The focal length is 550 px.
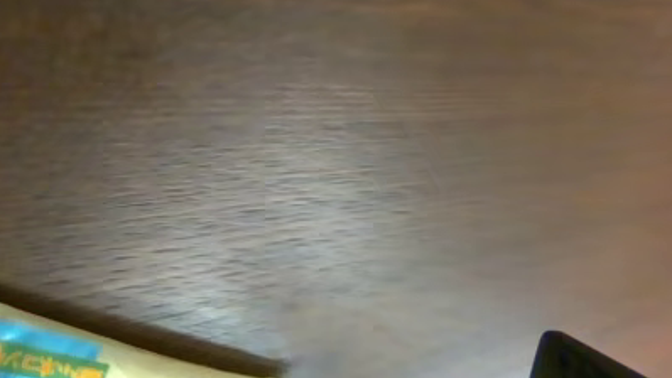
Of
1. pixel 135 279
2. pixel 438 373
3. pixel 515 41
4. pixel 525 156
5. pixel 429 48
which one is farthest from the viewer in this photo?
pixel 438 373

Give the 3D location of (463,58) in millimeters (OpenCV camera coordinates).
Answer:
(34, -36, 154)

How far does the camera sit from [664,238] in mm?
306

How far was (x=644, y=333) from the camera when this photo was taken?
0.350m

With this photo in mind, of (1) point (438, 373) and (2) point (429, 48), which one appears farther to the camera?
(1) point (438, 373)

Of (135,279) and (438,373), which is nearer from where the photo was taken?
(135,279)

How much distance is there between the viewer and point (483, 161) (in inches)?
7.06

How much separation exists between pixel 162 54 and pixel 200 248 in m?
0.046

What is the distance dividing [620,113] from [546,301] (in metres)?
0.083

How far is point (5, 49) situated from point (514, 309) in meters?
0.209

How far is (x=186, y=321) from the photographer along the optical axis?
0.428ft

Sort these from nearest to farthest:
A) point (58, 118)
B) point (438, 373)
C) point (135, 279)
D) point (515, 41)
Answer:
1. point (58, 118)
2. point (135, 279)
3. point (515, 41)
4. point (438, 373)

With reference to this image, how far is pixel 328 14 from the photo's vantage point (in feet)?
0.396

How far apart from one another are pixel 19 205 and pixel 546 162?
170mm

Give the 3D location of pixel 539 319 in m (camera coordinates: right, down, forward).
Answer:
(0.088, 0.057, 0.253)

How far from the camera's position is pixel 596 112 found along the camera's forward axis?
0.689ft

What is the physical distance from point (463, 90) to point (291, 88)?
0.059 meters

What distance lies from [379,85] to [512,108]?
0.058m

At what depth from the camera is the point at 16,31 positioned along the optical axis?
3.29 inches

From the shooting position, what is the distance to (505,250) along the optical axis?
8.28 inches

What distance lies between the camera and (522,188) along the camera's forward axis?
20.0 centimetres

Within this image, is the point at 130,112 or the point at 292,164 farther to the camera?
the point at 292,164

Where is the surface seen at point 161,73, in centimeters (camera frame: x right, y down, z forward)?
(-3.4, -2.2, 10.2)
